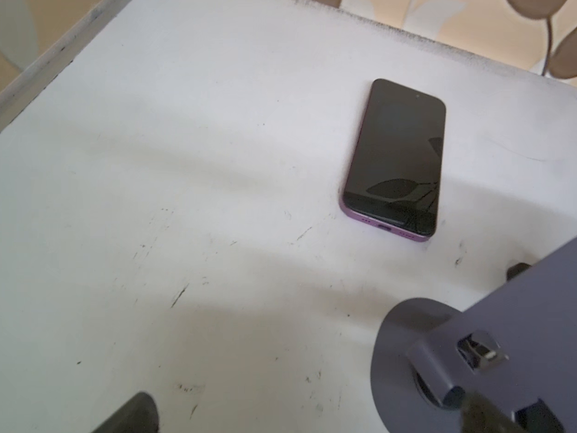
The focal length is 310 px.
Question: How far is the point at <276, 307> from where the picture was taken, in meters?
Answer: 0.177 m

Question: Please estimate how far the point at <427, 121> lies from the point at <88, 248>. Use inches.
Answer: 10.5 in

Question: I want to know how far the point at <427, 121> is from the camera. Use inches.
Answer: 10.5 in

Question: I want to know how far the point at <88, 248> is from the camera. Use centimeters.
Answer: 18.3 cm

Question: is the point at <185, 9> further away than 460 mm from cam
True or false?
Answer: False

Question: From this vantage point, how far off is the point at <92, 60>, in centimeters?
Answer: 26.0 cm

